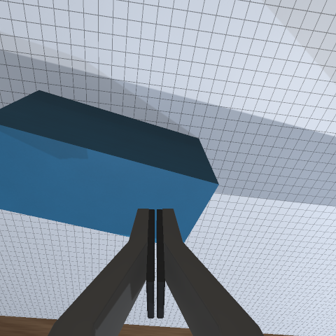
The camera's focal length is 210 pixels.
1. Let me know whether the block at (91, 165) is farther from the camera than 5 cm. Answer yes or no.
Yes.
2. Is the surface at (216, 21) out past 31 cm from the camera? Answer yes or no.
No.
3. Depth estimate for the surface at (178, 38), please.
That's 13.3 cm.
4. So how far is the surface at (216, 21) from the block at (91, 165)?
approx 11.1 cm
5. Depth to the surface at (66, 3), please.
Depth: 11.9 cm.
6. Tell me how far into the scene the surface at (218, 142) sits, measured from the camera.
Somewhere near 17.2 cm.
